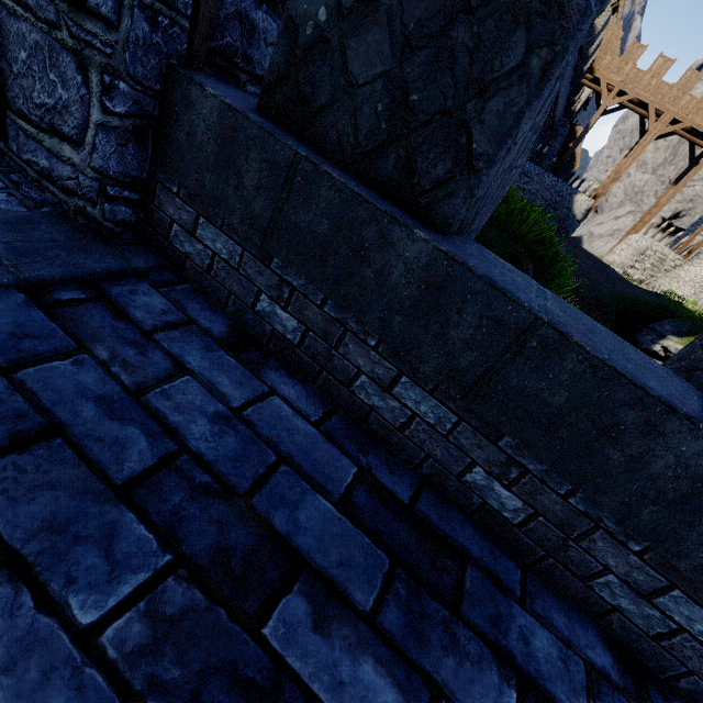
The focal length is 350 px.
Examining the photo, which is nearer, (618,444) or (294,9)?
(618,444)

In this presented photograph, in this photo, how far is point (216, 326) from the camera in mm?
2096

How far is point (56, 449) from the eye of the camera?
1201 mm

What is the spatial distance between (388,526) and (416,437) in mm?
477

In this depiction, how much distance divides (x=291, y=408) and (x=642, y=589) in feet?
6.07

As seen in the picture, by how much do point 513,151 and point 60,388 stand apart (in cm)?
229

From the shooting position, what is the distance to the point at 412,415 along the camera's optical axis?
1868 millimetres

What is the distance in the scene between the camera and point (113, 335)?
1.69m

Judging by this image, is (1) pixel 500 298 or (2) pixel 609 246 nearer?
(1) pixel 500 298

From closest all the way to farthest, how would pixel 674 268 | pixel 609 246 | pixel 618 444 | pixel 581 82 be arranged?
1. pixel 618 444
2. pixel 674 268
3. pixel 581 82
4. pixel 609 246

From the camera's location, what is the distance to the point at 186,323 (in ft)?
6.61

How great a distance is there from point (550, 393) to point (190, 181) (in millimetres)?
2204

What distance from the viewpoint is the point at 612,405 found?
1.43m

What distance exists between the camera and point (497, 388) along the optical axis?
162 cm

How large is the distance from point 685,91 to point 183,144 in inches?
1449

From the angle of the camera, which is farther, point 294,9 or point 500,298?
point 294,9

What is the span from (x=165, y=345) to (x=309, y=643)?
4.70 feet

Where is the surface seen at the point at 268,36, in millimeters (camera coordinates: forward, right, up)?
(2459, -580, 2202)

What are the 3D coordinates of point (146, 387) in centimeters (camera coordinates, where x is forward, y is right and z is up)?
(157, -92, -16)

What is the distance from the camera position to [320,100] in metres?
1.85

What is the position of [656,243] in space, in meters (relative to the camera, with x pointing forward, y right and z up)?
(27.20, 23.59, 8.37)

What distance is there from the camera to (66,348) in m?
1.52

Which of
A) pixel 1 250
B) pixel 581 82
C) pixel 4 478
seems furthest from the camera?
pixel 581 82
